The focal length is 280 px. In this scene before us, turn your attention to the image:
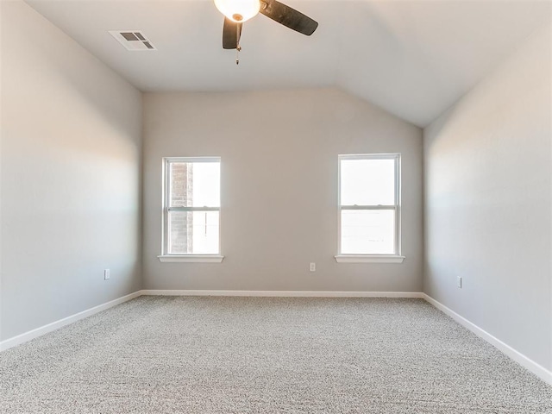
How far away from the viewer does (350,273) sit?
12.0ft

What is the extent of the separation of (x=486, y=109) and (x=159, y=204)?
375cm

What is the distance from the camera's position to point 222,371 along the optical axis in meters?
1.85

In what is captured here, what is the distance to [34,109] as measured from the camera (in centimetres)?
237

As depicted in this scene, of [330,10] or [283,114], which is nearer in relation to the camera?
[330,10]

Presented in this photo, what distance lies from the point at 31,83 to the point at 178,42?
1.30m

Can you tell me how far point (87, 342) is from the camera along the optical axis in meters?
2.28

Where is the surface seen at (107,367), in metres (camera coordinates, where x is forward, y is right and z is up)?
(1.89, -1.14, -1.09)

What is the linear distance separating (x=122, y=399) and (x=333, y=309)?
219 centimetres

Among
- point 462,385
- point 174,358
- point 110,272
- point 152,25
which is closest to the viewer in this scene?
point 462,385

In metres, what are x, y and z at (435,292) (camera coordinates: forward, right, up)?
(3.29, 1.87, -1.01)

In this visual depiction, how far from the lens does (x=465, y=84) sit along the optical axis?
8.45 feet

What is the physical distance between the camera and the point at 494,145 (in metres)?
2.27

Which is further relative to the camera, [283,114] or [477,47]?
[283,114]

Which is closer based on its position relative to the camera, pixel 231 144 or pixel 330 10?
pixel 330 10

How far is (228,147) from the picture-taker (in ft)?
12.4

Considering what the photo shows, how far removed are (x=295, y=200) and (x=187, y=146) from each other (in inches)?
64.6

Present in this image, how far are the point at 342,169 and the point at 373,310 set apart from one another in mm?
1802

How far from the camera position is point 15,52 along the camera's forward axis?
2.22m

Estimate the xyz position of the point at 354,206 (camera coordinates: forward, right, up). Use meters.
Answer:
(3.75, 1.06, 0.01)

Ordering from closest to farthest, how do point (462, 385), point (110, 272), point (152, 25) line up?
point (462, 385), point (152, 25), point (110, 272)

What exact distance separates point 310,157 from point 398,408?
111 inches

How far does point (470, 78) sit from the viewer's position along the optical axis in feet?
8.13
